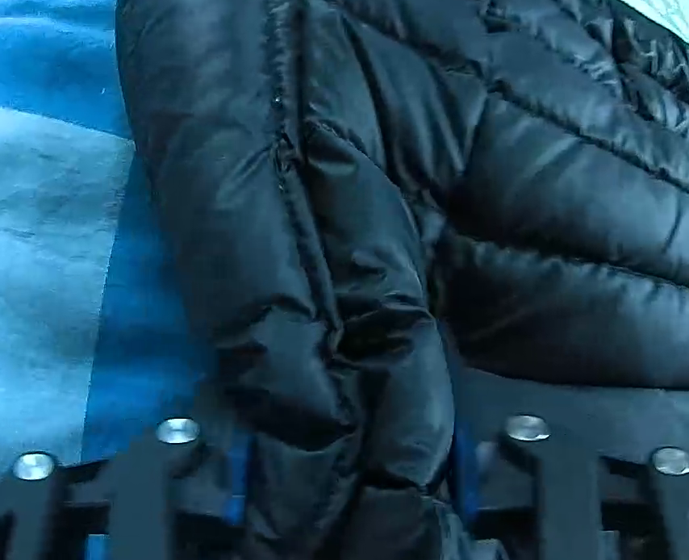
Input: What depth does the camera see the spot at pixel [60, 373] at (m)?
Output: 0.109 m
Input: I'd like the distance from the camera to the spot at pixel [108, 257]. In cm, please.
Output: 12.1 cm
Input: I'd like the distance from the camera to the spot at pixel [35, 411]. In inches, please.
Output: 4.1 in
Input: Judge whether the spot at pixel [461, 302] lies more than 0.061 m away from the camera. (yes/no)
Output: yes
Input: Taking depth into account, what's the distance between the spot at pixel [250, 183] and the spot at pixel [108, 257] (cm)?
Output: 5.1 cm
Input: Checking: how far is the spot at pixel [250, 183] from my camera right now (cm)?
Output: 9.9 cm
